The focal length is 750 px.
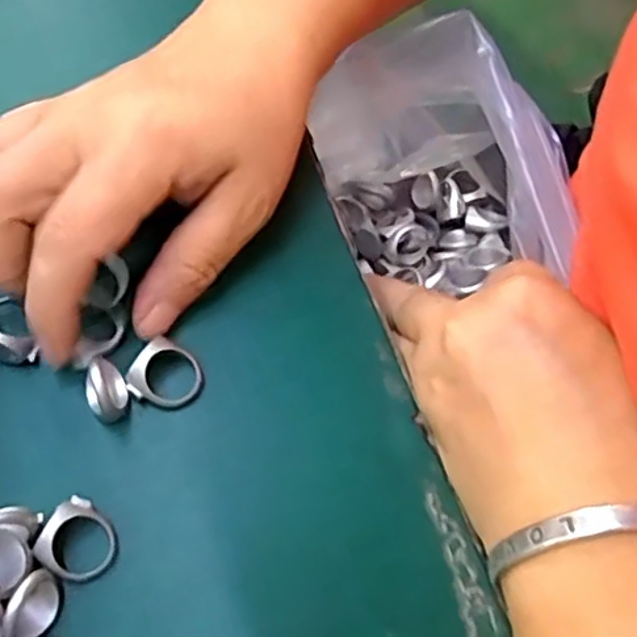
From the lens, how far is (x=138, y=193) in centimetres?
22.3

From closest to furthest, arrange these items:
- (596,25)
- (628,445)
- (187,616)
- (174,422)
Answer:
(628,445) < (187,616) < (174,422) < (596,25)

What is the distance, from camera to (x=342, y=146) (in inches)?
14.85

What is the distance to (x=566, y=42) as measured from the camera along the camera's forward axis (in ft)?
4.144

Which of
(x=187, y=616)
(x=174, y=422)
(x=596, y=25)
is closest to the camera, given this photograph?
(x=187, y=616)

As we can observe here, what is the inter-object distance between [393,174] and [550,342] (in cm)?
17.3

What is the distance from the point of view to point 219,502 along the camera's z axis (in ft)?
0.783

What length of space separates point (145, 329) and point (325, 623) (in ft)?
0.354

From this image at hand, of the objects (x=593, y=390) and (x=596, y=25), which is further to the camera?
(x=596, y=25)

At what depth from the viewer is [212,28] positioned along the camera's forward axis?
257mm

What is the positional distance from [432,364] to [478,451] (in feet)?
0.109

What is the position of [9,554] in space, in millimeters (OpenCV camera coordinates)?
(-88, 68, 211)

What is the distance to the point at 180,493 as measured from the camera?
0.779 feet

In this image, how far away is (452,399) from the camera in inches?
9.09

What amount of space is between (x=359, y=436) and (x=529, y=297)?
0.229 ft

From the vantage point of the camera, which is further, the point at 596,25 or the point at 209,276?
the point at 596,25

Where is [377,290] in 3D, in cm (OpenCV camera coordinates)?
(2.3, -1.1, 29.4)

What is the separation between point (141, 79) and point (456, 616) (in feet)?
0.625

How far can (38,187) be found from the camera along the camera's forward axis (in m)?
0.225

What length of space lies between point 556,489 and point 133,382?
0.428 feet

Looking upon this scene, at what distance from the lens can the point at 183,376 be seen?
0.247 meters

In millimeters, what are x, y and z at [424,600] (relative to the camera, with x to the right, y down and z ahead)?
(31, 84, 226)
